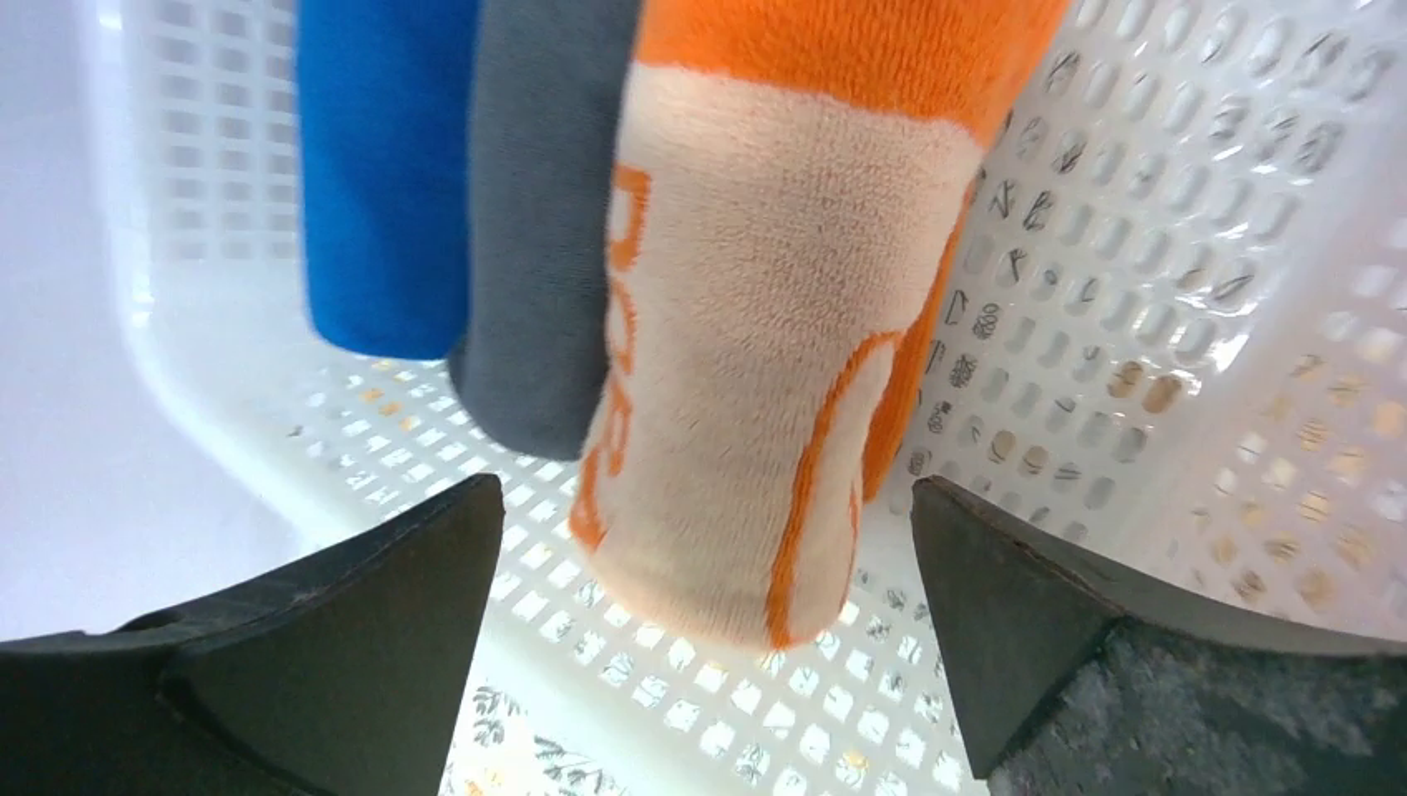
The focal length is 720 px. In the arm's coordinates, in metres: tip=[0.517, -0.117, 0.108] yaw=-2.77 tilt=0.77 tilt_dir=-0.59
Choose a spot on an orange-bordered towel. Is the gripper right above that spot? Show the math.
Orange-bordered towel: pixel (780, 332)
Where the gripper would land: (731, 473)
Gap right in the image ≈ 0.013 m
Gap up in the image ≈ 0.033 m
Image right, in the arm's axes = (cos(yaw), sin(yaw)) = (cos(-2.77), sin(-2.77)) = (-0.932, -0.363)
Image up, in the arm's axes = (-sin(yaw), cos(yaw)) = (0.363, -0.932)
Move = gap right × image right + gap up × image up = 0.013 × (-0.932, -0.363) + 0.033 × (0.363, -0.932) = (0.000, -0.035) m
Goal = tip + move = (0.517, -0.117) + (0.000, -0.035) = (0.517, -0.152) m
Distance to move = √(0.000² + (-0.035)²) = 0.035 m
Lined up (within 0.02 m)? 0.035 ≥ 0.02, so no
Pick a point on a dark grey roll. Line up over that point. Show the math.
Dark grey roll: pixel (540, 216)
Where the gripper would land: (731, 473)
Gap right in the image ≈ -0.063 m
Gap up in the image ≈ 0.054 m
Image right, in the arm's axes = (cos(yaw), sin(yaw)) = (cos(-2.77), sin(-2.77)) = (-0.932, -0.363)
Image up, in the arm's axes = (-sin(yaw), cos(yaw)) = (0.363, -0.932)
Move = gap right × image right + gap up × image up = -0.063 × (-0.932, -0.363) + 0.054 × (0.363, -0.932) = (0.078, -0.027) m
Goal = tip + move = (0.517, -0.117) + (0.078, -0.027) = (0.595, -0.144) m
Distance to move = √(0.078² + (-0.027)²) = 0.083 m
Lined up to begin with (within 0.02 m)? 0.083 ≥ 0.02, so no
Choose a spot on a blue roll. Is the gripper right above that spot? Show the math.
Blue roll: pixel (390, 166)
Where the gripper would land: (731, 473)
Gap right in the image ≈ -0.119 m
Gap up in the image ≈ 0.069 m
Image right, in the arm's axes = (cos(yaw), sin(yaw)) = (cos(-2.77), sin(-2.77)) = (-0.932, -0.363)
Image up, in the arm's axes = (-sin(yaw), cos(yaw)) = (0.363, -0.932)
Move = gap right × image right + gap up × image up = -0.119 × (-0.932, -0.363) + 0.069 × (0.363, -0.932) = (0.136, -0.021) m
Goal = tip + move = (0.517, -0.117) + (0.136, -0.021) = (0.653, -0.138) m
Distance to move = √(0.136² + (-0.021)²) = 0.138 m
Lined up (within 0.02 m)? 0.138 ≥ 0.02, so no
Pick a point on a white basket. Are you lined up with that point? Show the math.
White basket: pixel (1195, 299)
Where the gripper would land: (731, 473)
Gap right in the image ≈ 0.088 m
Gap up in the image ≈ 0.036 m
Image right, in the arm's axes = (cos(yaw), sin(yaw)) = (cos(-2.77), sin(-2.77)) = (-0.932, -0.363)
Image up, in the arm's axes = (-sin(yaw), cos(yaw)) = (0.363, -0.932)
Move = gap right × image right + gap up × image up = 0.088 × (-0.932, -0.363) + 0.036 × (0.363, -0.932) = (-0.069, -0.065) m
Goal = tip + move = (0.517, -0.117) + (-0.069, -0.065) = (0.448, -0.182) m
Distance to move = √((-0.069)² + (-0.065)²) = 0.095 m
Lined up (within 0.02 m)? 0.095 ≥ 0.02, so no
